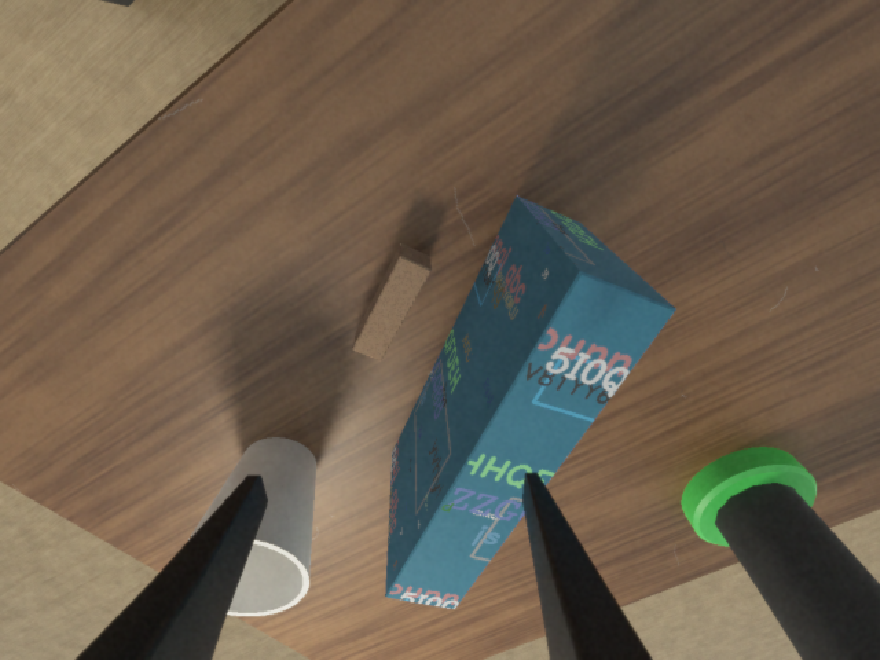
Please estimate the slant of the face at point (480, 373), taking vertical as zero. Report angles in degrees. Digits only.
0

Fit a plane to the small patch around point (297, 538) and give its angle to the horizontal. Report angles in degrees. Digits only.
83

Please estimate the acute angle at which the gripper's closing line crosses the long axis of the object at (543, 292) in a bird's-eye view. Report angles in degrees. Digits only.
67

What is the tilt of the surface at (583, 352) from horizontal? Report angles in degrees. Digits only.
0

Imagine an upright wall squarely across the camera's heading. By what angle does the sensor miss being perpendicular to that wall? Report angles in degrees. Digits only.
30

